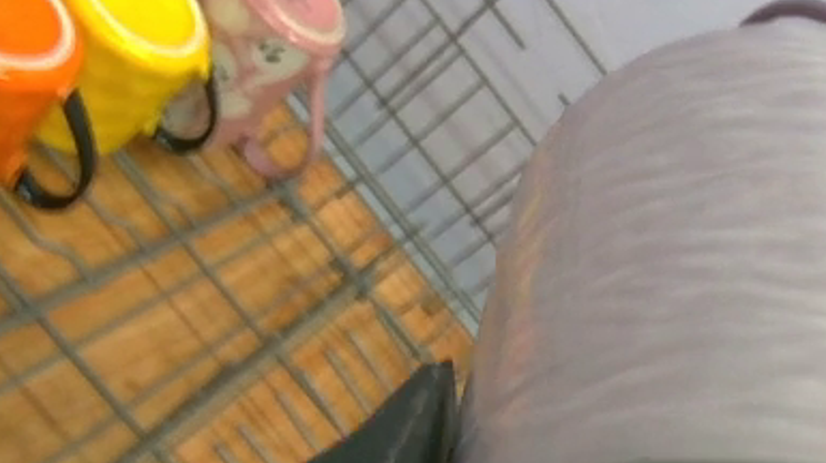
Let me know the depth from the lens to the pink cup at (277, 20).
Around 18.6 inches.

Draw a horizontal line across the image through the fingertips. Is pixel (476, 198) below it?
No.

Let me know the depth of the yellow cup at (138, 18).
Around 16.6 inches.

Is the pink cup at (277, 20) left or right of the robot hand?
It's left for the pink cup at (277, 20).

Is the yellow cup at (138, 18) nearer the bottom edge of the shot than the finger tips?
No.

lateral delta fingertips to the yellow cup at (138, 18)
Estimate: 8.0 inches to the left.

